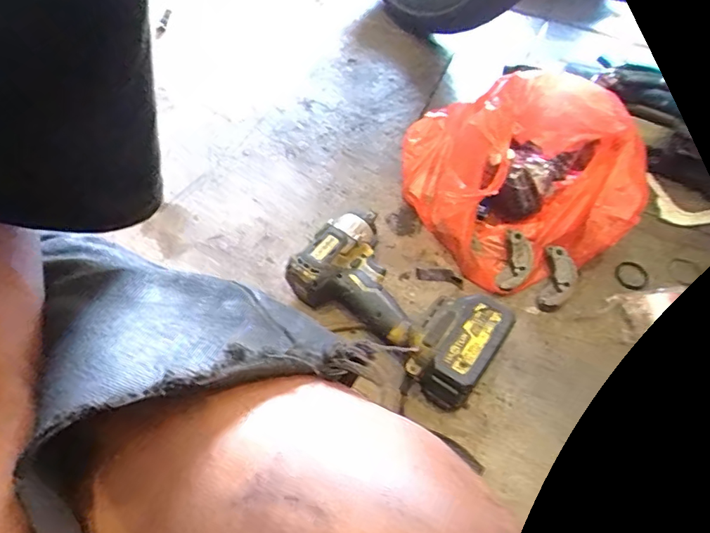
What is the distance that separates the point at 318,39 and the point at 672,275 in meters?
0.700

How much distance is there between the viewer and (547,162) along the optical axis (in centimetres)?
74.1

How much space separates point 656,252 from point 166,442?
2.371 feet

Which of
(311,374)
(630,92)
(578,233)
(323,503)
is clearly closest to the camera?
(323,503)

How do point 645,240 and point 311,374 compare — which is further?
point 645,240

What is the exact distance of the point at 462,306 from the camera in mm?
578

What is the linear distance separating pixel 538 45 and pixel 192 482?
949 millimetres

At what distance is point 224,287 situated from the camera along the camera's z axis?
26.4cm

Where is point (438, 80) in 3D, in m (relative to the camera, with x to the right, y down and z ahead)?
(0.148, -0.331, 0.924)

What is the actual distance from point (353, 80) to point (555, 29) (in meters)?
0.446

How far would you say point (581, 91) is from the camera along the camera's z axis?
2.392ft

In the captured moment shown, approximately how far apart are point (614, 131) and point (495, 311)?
0.355 meters

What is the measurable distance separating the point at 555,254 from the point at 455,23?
463 millimetres

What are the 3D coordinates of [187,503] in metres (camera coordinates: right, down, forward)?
(-0.054, 0.077, 0.169)

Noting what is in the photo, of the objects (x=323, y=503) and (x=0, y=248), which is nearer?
(x=323, y=503)

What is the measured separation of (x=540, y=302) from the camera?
2.187 feet

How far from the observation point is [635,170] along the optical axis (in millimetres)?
664

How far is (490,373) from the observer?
2.046 ft

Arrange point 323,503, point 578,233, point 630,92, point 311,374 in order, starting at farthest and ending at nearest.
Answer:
point 630,92
point 578,233
point 311,374
point 323,503

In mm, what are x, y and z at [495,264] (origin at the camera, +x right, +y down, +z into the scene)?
(191, -2, 705)

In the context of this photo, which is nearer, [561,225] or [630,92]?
[561,225]

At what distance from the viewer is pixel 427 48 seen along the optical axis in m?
0.941

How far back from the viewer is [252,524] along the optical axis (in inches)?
6.29
